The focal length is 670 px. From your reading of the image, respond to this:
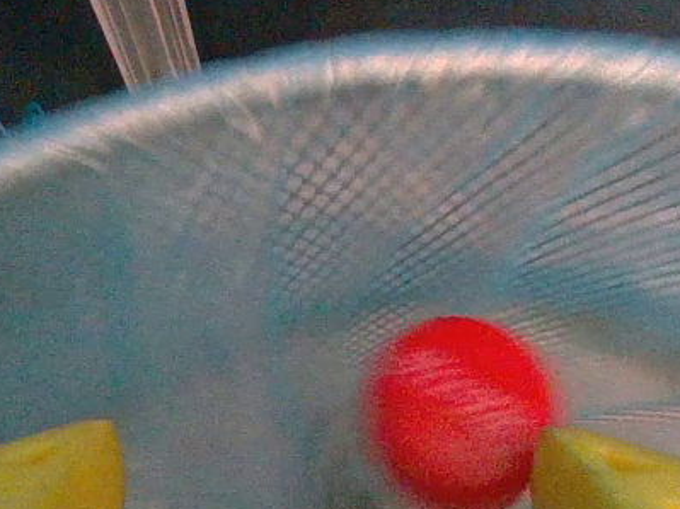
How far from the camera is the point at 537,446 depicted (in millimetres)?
96

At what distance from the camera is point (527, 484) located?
4.02 inches

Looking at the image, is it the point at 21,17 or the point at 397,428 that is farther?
the point at 21,17

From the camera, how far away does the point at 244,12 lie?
15.57 inches

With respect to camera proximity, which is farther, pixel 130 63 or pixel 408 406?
pixel 130 63

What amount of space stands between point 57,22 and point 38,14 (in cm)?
1.7

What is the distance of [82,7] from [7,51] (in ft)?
0.225

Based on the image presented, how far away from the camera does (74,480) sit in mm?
78

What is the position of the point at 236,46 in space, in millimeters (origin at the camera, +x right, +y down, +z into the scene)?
(-68, -136, 424)

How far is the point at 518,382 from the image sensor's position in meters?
0.103

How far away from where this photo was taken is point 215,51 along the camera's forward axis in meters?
0.433

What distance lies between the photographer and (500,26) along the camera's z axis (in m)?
0.366

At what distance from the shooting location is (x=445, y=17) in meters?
0.368

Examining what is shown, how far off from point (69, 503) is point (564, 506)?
60 mm

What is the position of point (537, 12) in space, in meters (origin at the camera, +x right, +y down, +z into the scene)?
(0.106, -0.130, 0.353)

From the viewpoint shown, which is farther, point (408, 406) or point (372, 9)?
point (372, 9)

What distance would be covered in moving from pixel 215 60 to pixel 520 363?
385 mm

